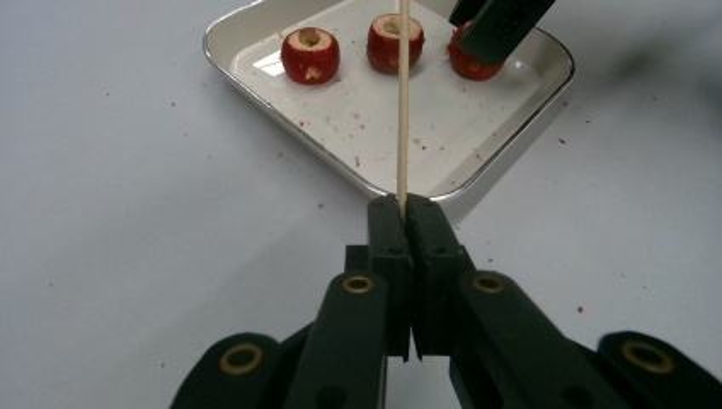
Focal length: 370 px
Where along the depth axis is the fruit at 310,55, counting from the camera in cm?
around 17.5 cm
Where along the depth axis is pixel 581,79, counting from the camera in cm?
around 21.5 cm
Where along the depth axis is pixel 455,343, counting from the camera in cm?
around 7.3 cm
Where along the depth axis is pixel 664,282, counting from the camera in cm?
around 14.7 cm
